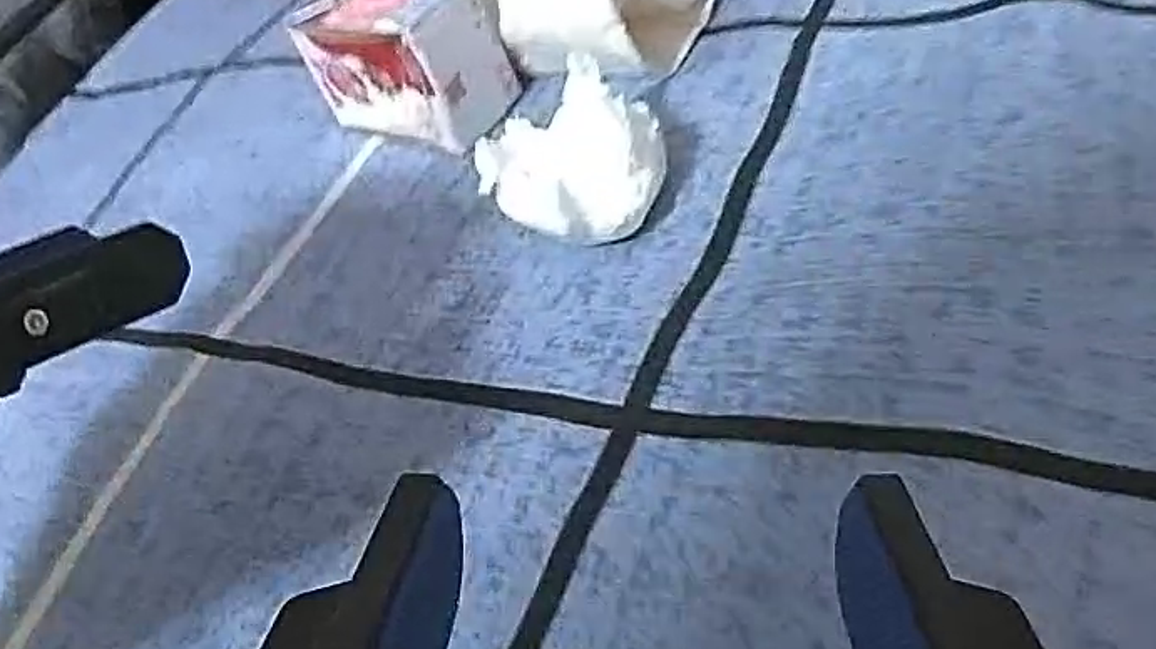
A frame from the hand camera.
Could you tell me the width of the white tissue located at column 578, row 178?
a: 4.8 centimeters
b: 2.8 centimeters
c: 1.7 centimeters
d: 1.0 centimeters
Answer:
a
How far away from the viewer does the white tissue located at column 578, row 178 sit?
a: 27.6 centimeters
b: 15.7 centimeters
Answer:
a
